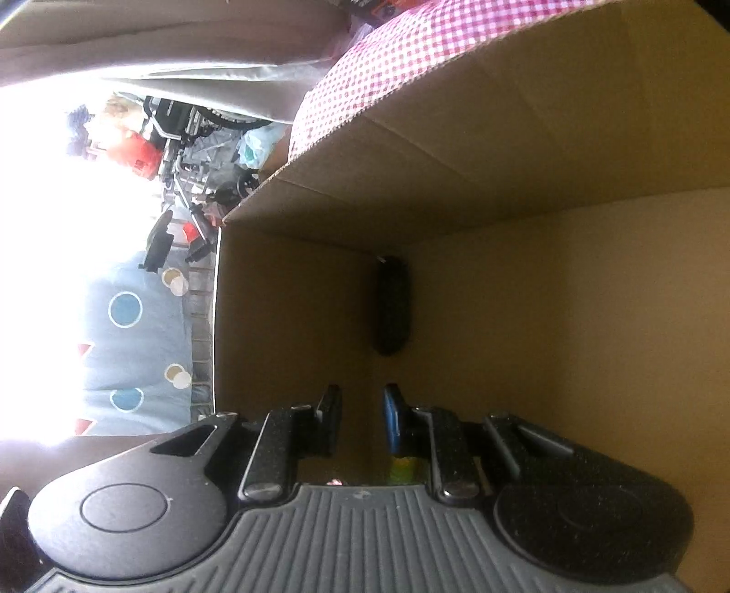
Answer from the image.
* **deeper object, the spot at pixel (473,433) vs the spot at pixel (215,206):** the spot at pixel (215,206)
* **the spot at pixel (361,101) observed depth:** 0.266 m
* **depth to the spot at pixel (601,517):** 0.042 m
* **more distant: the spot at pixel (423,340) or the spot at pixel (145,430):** the spot at pixel (145,430)
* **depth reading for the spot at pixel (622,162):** 0.092 m
